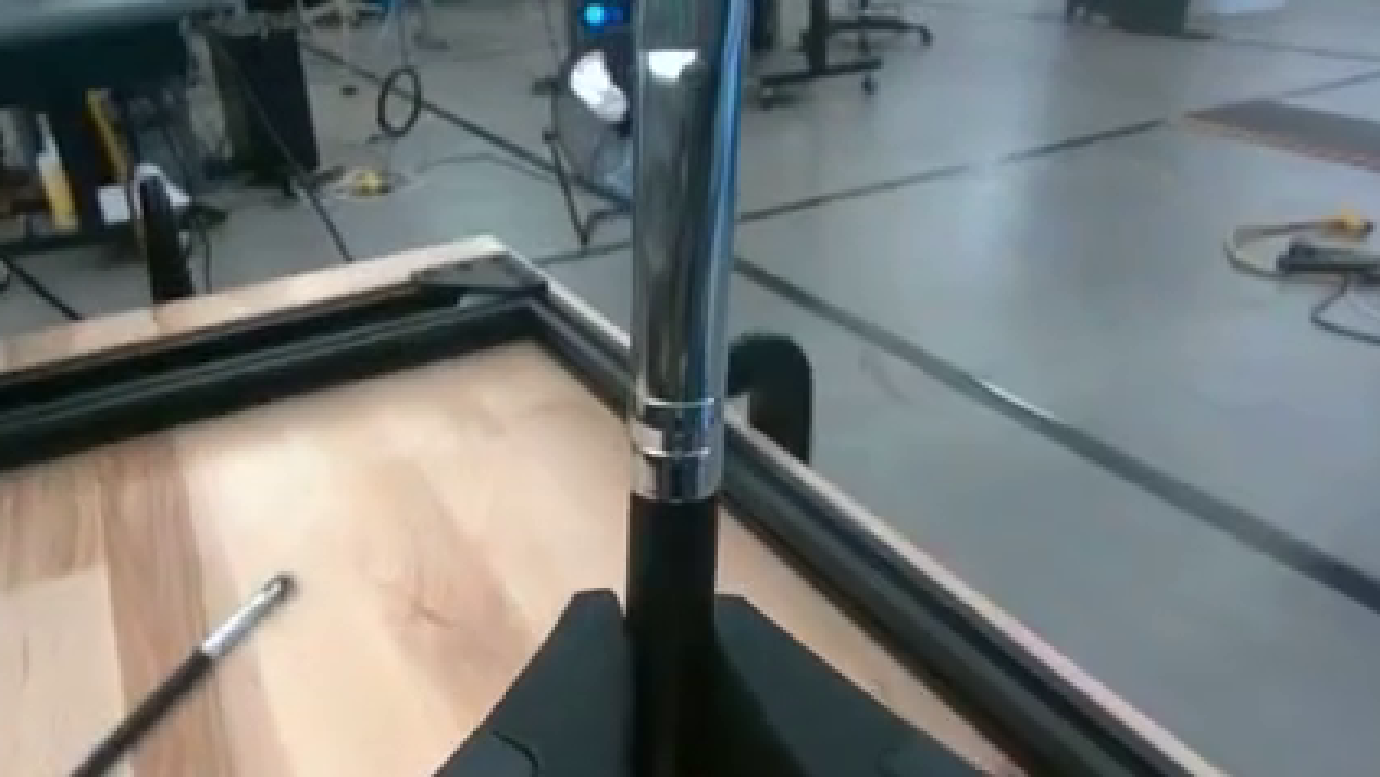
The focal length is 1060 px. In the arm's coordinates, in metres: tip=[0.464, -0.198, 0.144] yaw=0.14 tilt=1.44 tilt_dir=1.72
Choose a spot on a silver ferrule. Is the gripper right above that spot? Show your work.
Silver ferrule: at (693, 4)
Going straight down, the gripper lands at: (663, 629)
Offset right in the picture ≈ 0.002 m
Offset up in the picture ≈ -0.001 m
Picture right, in the arm's axes = (cos(yaw), sin(yaw)) = (cos(0.14), sin(0.14)) = (0.990, 0.140)
Picture up, in the arm's axes = (-sin(yaw), cos(yaw)) = (-0.140, 0.990)
Move = offset right × picture right + offset up × picture up = 0.002 × (0.990, 0.140) + (-0.001) × (-0.140, 0.990) = (0.002, -0.001) m
Target = tip + move = (0.464, -0.198) + (0.002, -0.001) = (0.466, -0.199) m
Length of the move = √(0.002² + (-0.001)²) = 0.002 m
Lined up (within 0.02 m)? 0.002 < 0.02, so yes
